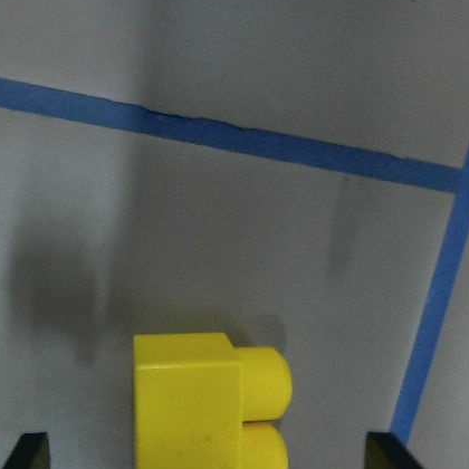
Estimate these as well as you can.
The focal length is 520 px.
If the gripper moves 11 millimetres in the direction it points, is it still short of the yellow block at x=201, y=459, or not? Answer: yes
